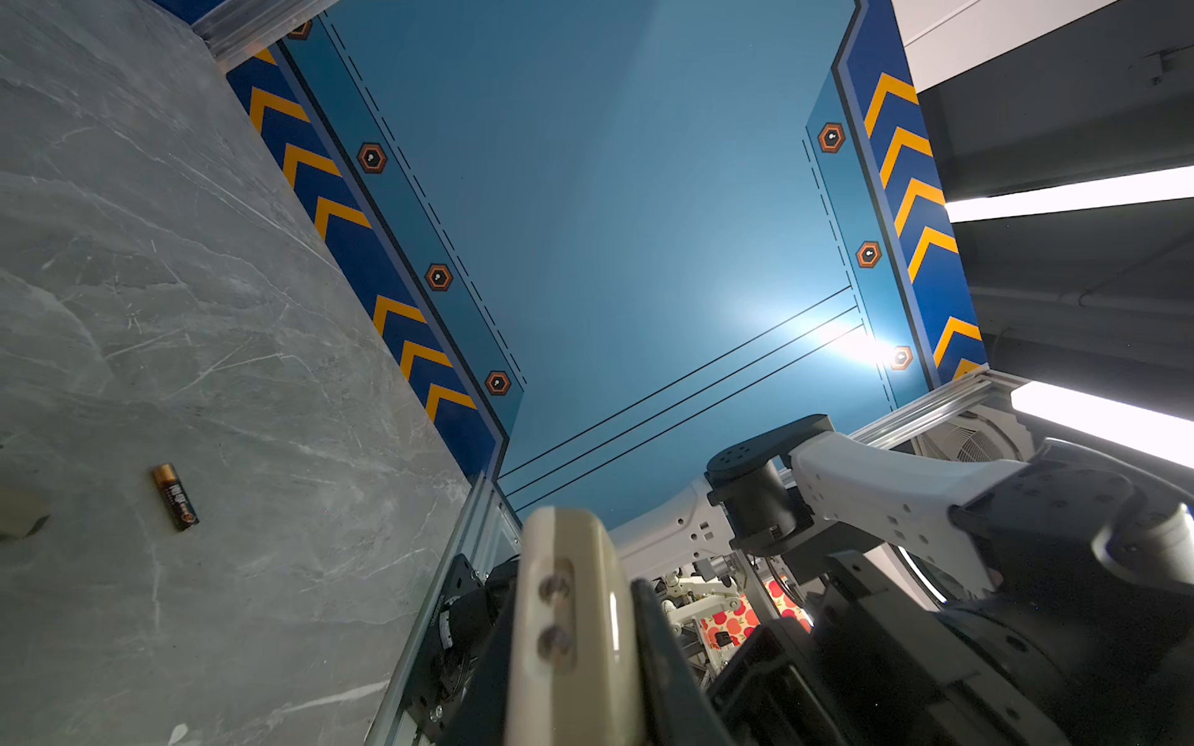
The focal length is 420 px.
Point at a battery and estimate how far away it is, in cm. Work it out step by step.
Position in the image: (171, 490)
Edge pixels: (159, 466), (189, 526)
Size in pixels = sqrt((189 - 159)**2 + (526 - 466)**2) = 67 px
Real size ~ 4.3 cm
Distance from the camera = focal length * real size / size in pixels = 420 * 4.3 / 67 = 27.0 cm
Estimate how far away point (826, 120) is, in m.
0.672
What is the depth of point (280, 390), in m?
0.414
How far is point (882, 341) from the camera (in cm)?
76.1
